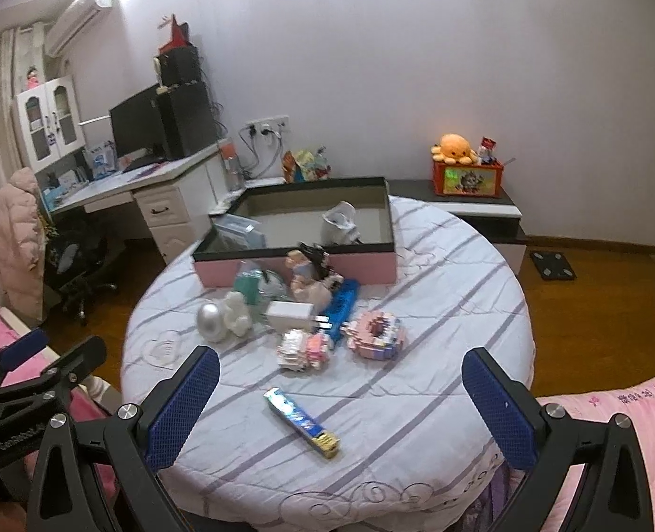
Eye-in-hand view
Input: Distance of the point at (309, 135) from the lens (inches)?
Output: Close to 56.1 in.
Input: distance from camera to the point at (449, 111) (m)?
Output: Maybe 1.201 m.
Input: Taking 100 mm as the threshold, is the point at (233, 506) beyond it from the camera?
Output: yes
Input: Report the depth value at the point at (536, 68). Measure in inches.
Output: Maybe 36.0 in.
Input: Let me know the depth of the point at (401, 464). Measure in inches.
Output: It's about 7.4 in away.
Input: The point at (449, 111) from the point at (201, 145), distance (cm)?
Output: That's roughly 127.1 cm.
